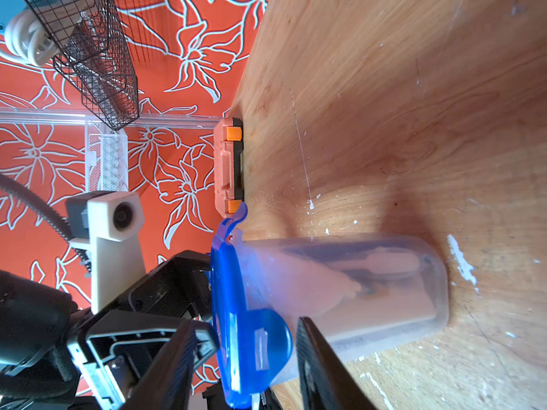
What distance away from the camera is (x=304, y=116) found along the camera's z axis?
0.321m

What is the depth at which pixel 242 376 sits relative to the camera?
4.08 inches

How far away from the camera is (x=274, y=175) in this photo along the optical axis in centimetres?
43.3

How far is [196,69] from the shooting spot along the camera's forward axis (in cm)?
60.5

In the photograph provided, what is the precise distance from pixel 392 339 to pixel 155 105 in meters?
0.855

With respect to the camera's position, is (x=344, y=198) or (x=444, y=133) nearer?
(x=444, y=133)

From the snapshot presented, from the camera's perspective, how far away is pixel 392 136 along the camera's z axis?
0.196 metres

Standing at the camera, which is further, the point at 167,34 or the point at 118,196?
the point at 167,34

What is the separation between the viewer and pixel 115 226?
0.502 ft

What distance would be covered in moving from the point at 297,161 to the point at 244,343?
0.273 meters

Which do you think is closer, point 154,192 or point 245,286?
point 245,286

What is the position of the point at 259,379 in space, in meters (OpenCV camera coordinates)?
(-0.007, 0.074, 0.106)

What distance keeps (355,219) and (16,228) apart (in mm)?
958

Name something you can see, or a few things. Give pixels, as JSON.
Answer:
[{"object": "clear jar", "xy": [423, 313]}, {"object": "toiletry kit", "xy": [353, 280]}]

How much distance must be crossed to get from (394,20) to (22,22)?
0.383m

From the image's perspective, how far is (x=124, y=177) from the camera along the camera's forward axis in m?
0.710

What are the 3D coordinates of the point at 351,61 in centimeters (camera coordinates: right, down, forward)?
(7.5, -13.1, 23.2)

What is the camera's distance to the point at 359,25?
0.220m
